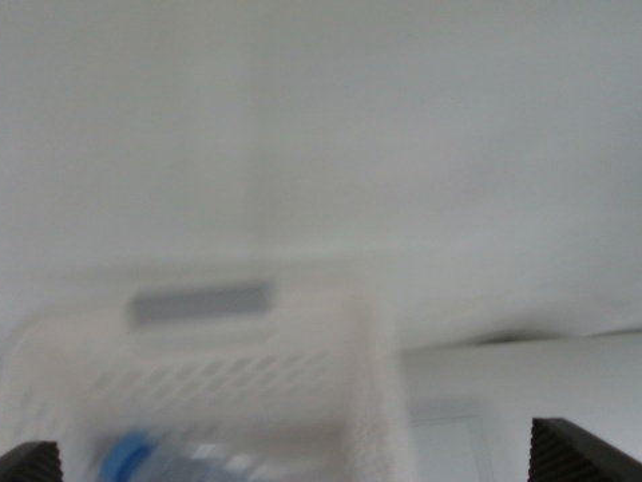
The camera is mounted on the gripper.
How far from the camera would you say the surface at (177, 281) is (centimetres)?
32.8 centimetres.
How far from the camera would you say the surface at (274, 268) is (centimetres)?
32.6 centimetres.
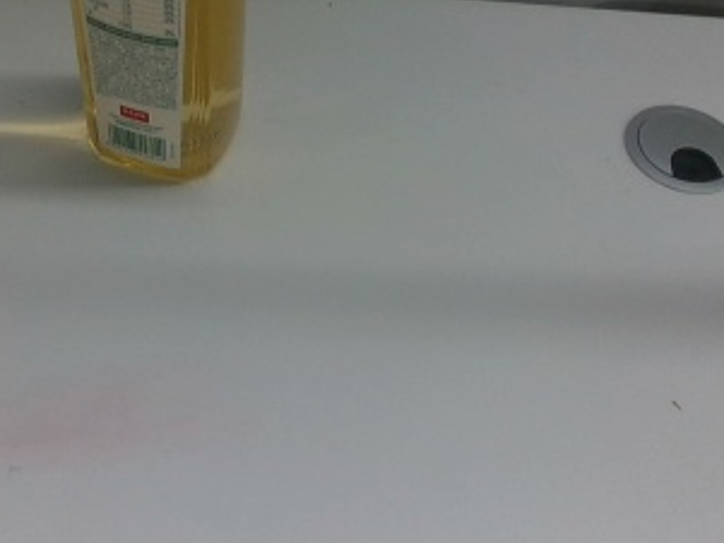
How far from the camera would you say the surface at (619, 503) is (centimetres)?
40.1 centimetres.
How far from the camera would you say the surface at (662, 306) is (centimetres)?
45.9 centimetres.
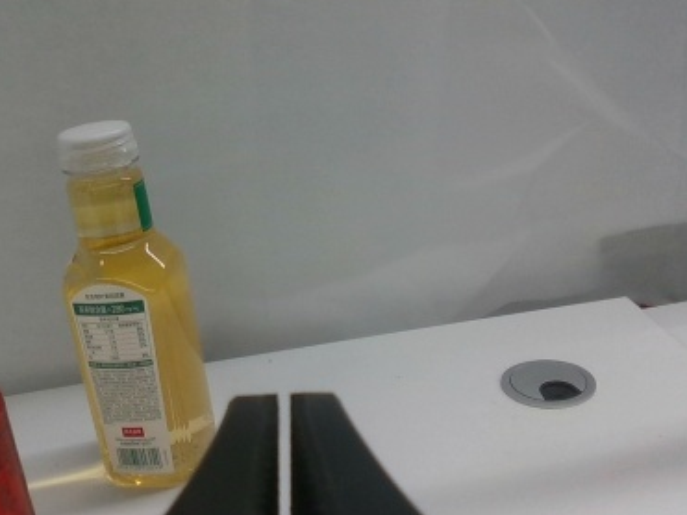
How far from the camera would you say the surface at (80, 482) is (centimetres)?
48.1 centimetres.
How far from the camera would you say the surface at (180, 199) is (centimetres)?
57.9 centimetres.
